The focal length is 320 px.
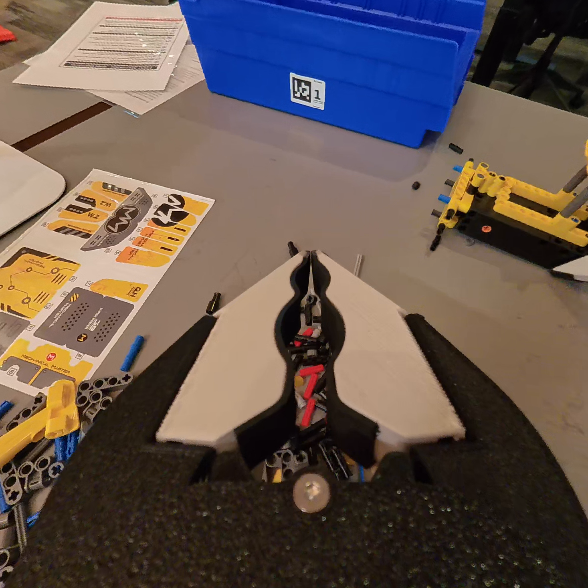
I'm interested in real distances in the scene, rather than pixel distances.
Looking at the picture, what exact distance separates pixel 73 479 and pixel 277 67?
38.3cm

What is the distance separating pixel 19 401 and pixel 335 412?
0.731 feet

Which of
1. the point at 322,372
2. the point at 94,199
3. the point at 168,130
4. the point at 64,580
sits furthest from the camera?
the point at 168,130

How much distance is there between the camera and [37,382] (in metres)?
0.213

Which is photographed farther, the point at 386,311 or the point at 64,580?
the point at 386,311

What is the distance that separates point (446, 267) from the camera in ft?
0.838

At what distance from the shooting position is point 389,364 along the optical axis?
79 mm

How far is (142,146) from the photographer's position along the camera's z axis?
0.342 metres

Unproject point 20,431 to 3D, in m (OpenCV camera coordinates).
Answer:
(-0.148, 0.075, 0.188)

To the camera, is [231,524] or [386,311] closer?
[231,524]

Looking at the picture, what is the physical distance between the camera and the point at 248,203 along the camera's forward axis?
0.297 metres

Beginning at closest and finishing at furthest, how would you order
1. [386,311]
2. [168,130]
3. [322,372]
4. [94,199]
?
[386,311] → [322,372] → [94,199] → [168,130]

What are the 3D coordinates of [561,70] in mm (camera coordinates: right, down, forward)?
(1711, -1421, 1918)

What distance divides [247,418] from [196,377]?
1.8 centimetres

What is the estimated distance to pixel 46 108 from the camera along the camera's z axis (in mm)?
381

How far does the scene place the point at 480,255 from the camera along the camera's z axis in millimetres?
261

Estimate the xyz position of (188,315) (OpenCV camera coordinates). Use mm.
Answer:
(-74, 15, 237)

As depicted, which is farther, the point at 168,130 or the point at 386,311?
the point at 168,130

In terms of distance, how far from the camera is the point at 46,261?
0.264 meters

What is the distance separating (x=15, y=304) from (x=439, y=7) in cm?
53.8

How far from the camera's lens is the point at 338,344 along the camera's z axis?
0.103 metres

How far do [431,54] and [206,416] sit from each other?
32.1 centimetres

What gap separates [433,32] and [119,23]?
18.34 inches
